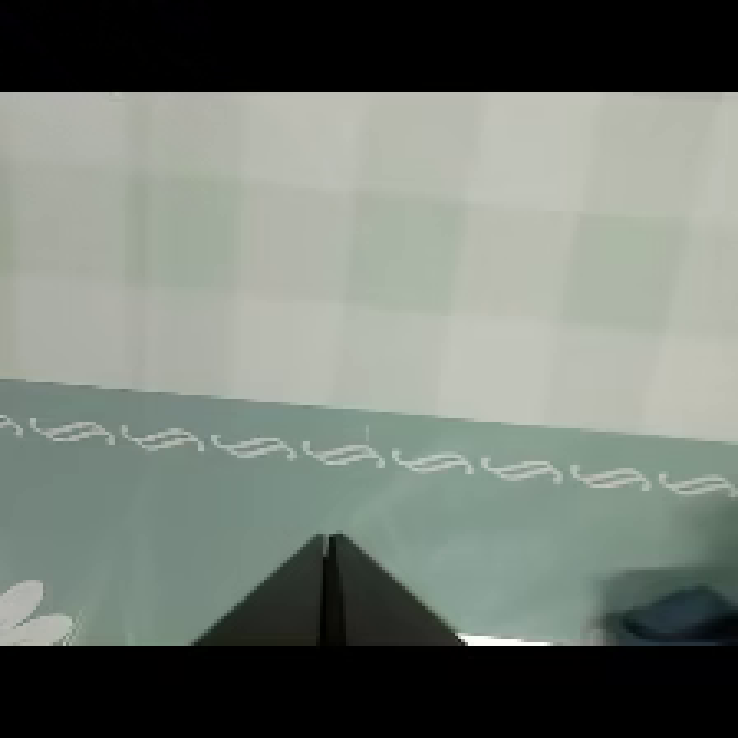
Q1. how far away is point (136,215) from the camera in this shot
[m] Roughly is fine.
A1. 0.28 m

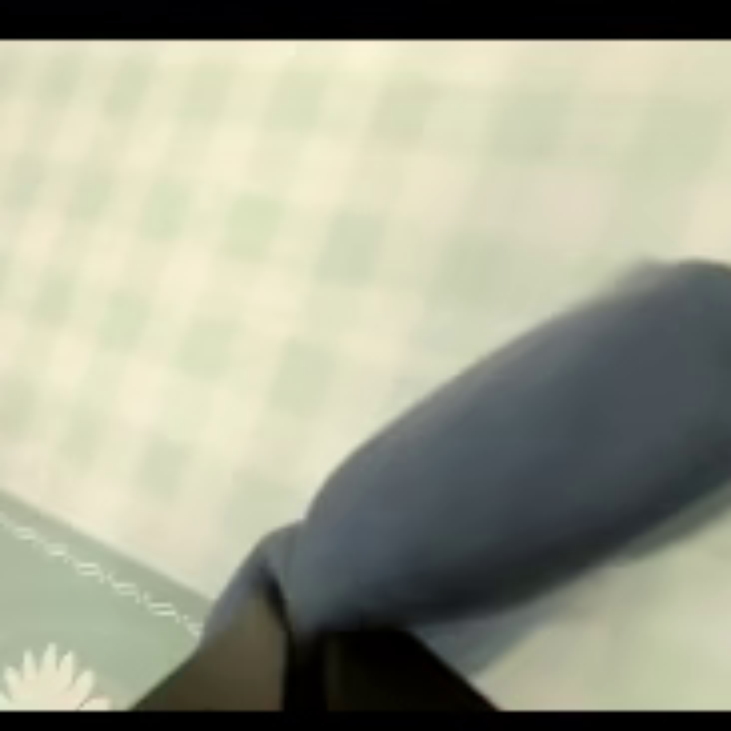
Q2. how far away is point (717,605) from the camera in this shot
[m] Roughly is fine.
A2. 0.41 m

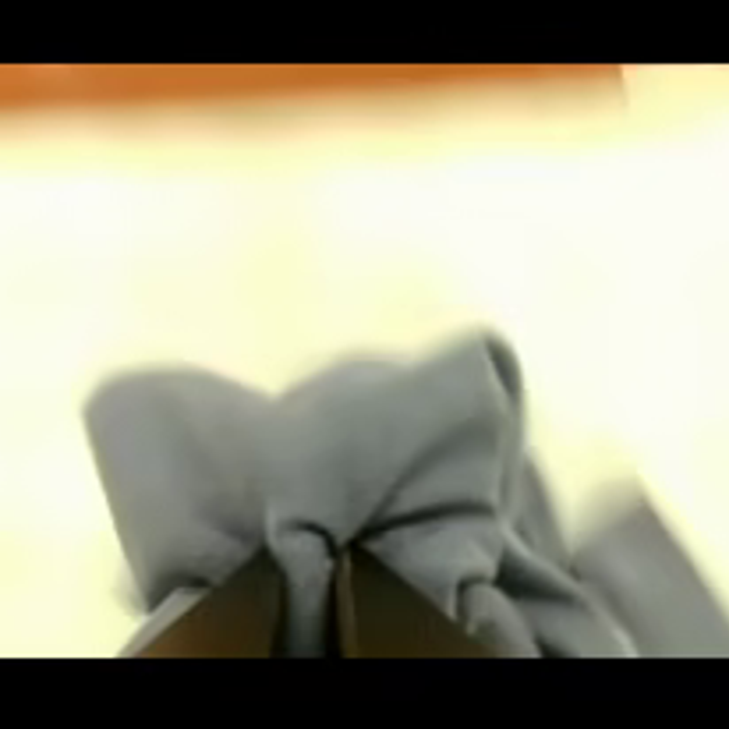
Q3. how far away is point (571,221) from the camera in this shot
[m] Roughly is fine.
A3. 0.48 m

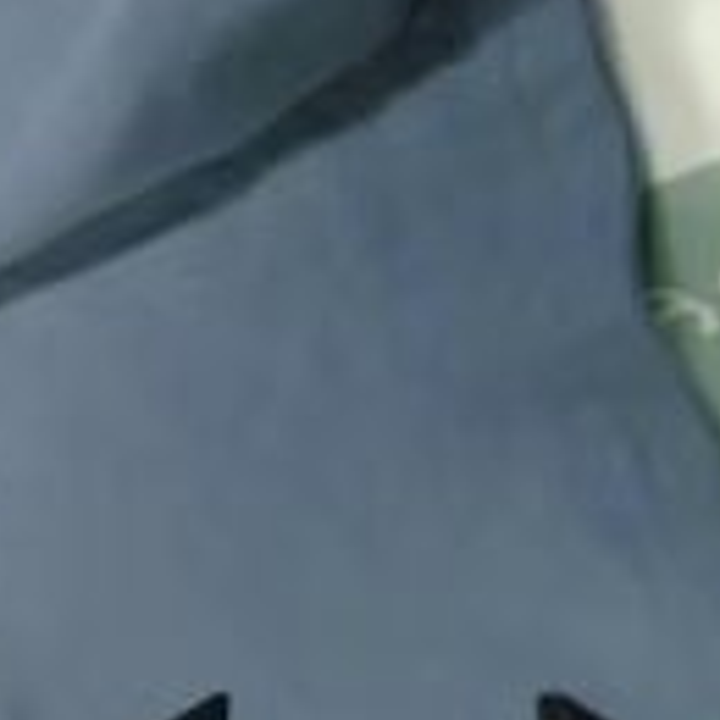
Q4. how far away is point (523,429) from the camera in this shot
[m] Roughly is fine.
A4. 0.22 m

